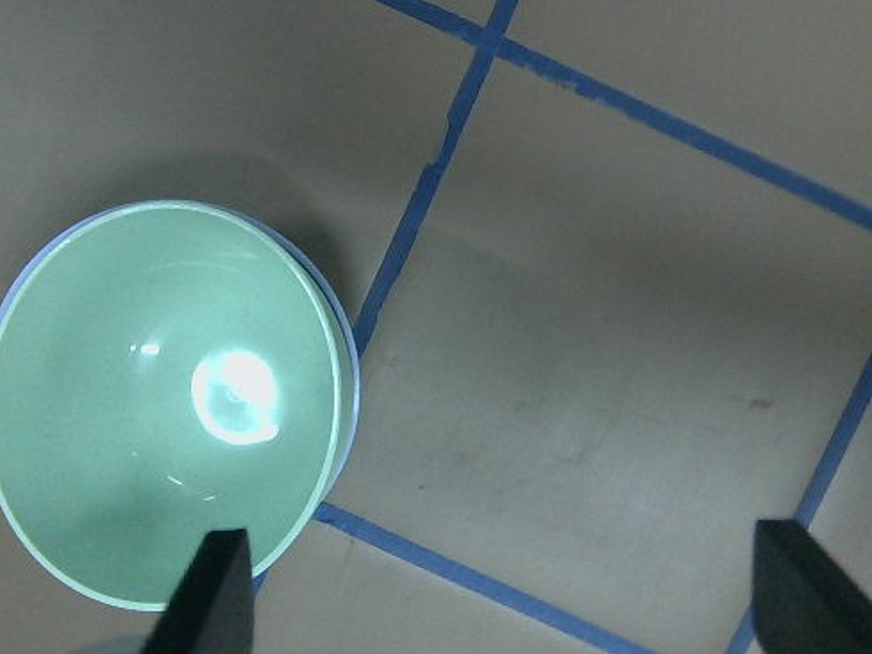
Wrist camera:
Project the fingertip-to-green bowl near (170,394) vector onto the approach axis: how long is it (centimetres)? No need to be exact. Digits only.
23
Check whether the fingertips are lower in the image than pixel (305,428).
yes
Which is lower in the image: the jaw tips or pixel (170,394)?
the jaw tips
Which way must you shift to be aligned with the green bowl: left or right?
left
